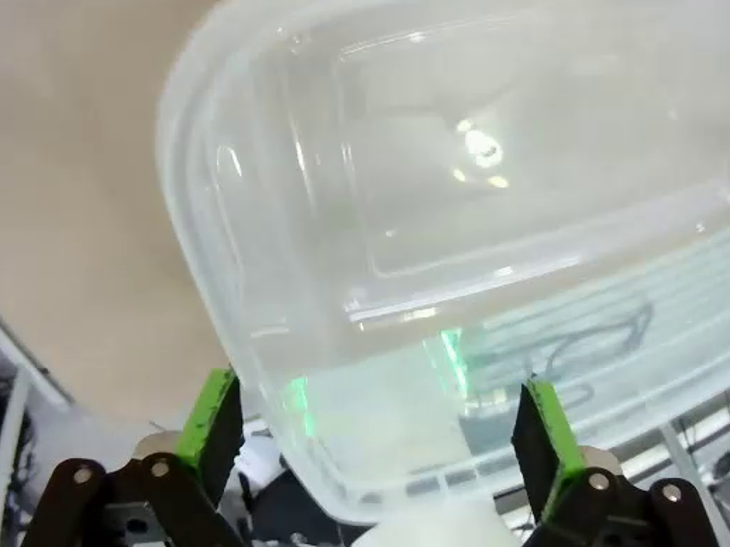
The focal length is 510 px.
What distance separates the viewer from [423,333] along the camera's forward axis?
0.945 feet

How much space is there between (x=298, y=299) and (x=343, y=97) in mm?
105

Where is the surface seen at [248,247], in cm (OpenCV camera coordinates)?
(-5.2, -1.2, 22.4)

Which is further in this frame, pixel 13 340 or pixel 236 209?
pixel 13 340

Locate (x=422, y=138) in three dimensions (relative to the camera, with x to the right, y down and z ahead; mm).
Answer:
(24, -56, 209)

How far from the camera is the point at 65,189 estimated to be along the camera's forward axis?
0.607ft

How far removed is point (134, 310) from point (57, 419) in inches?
68.29

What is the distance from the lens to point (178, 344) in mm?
254

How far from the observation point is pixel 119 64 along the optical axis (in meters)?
0.16

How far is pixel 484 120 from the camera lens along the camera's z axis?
0.21 m

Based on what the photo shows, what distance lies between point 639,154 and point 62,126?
10.70 inches

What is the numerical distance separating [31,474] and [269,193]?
182.0cm

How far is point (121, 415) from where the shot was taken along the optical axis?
0.926ft

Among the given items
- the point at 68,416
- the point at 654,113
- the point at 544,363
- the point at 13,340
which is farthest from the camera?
the point at 68,416

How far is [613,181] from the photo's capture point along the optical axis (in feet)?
0.81

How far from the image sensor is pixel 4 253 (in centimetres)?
19.5

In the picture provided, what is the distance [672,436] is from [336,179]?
806 mm

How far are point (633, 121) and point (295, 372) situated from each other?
227 mm

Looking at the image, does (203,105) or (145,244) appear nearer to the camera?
(203,105)

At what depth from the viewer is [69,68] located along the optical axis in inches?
6.11

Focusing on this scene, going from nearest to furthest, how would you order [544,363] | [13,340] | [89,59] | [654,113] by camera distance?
[89,59] < [654,113] < [544,363] < [13,340]

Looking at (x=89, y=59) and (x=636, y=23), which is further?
(x=636, y=23)

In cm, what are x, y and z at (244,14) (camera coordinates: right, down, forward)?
(-4.2, -9.1, 16.1)
